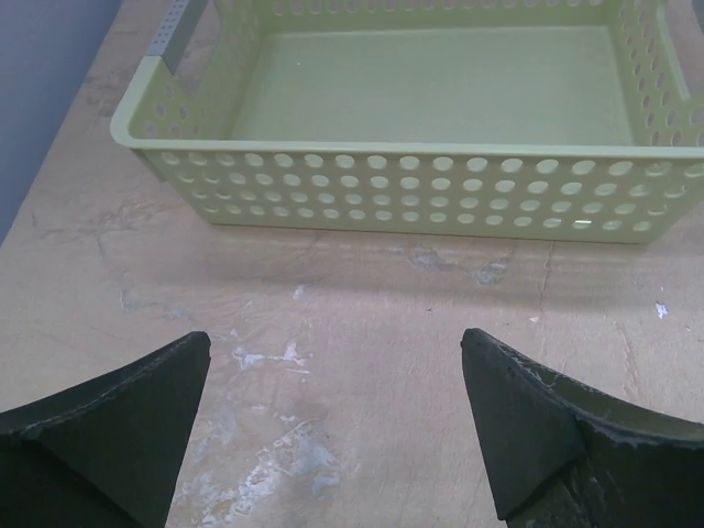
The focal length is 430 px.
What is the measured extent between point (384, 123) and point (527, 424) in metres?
0.245

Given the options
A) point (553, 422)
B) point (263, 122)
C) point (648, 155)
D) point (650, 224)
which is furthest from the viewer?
point (263, 122)

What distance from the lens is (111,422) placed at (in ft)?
0.290

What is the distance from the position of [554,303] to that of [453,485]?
0.106 metres

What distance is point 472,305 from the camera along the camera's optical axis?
23.2 cm

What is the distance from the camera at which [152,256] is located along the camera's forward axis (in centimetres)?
27.4

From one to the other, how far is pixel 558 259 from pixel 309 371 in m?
0.150

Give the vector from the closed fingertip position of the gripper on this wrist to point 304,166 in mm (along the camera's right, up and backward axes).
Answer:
(-17, 72, -52)

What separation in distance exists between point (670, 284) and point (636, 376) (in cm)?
5.6

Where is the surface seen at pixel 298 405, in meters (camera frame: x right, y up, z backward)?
(-0.030, -0.071, -0.220)

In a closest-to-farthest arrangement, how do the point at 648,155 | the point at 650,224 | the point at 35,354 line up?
the point at 648,155
the point at 650,224
the point at 35,354

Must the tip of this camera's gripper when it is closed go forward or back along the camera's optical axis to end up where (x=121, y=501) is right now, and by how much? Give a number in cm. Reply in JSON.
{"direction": "back", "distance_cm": 5.6}

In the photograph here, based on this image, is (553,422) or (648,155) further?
(648,155)

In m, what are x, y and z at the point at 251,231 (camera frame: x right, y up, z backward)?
(-0.068, 0.023, -0.273)

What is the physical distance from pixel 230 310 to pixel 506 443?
182 millimetres

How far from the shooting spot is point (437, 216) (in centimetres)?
23.2

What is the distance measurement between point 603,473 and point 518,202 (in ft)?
0.534

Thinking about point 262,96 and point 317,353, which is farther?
point 262,96

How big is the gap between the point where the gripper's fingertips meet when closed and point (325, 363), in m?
0.084

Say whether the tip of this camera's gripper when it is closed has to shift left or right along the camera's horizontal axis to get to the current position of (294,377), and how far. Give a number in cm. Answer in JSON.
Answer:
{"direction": "left", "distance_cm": 2.5}

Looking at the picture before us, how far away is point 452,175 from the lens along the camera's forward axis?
0.639ft

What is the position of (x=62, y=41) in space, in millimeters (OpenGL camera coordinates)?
(-269, 206, -385)

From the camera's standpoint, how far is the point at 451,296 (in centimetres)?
23.6

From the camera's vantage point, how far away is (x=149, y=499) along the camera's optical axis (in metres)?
0.104

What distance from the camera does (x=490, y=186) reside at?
0.655ft

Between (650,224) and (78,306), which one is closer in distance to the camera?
(650,224)

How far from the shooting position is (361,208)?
233 mm
